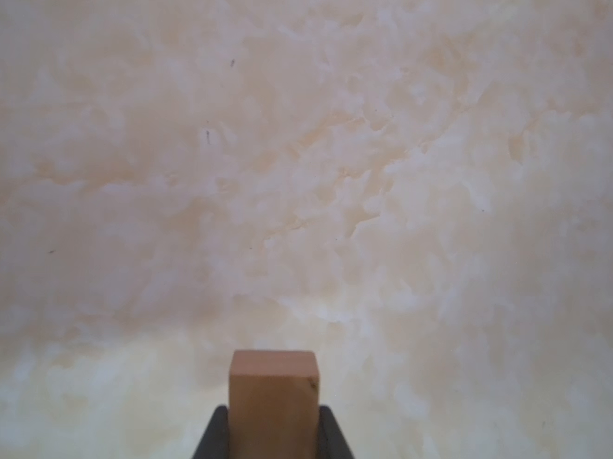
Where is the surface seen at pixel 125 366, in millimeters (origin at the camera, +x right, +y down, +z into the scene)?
(-92, 65, 146)

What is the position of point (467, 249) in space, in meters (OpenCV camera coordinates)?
(0.107, 0.013, 0.224)

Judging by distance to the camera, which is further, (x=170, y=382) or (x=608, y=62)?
(x=608, y=62)

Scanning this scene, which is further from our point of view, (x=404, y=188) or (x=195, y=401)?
(x=404, y=188)

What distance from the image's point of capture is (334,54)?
21.6 centimetres

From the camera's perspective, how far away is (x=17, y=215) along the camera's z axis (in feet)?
0.464

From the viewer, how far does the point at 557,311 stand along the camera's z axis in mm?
238

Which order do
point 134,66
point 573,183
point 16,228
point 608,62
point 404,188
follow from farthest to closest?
1. point 608,62
2. point 573,183
3. point 404,188
4. point 134,66
5. point 16,228

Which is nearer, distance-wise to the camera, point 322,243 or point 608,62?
point 322,243

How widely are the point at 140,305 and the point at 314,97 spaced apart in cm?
15.7

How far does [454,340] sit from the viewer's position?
0.209 meters

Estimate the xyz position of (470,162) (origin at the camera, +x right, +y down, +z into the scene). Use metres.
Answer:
(0.113, -0.043, 0.236)

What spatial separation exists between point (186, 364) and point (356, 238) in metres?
0.120

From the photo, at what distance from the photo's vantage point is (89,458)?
135mm

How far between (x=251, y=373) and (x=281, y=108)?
15.9cm

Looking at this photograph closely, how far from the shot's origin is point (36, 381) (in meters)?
0.133

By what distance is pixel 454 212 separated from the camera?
0.225m

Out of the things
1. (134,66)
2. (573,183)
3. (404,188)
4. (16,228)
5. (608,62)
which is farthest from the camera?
(608,62)

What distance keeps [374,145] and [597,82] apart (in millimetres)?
217

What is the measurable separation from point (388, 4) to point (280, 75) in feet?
0.333

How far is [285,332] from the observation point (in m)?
0.175

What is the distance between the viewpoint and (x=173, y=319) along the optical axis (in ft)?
0.515

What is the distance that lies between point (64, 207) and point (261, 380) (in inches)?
5.58
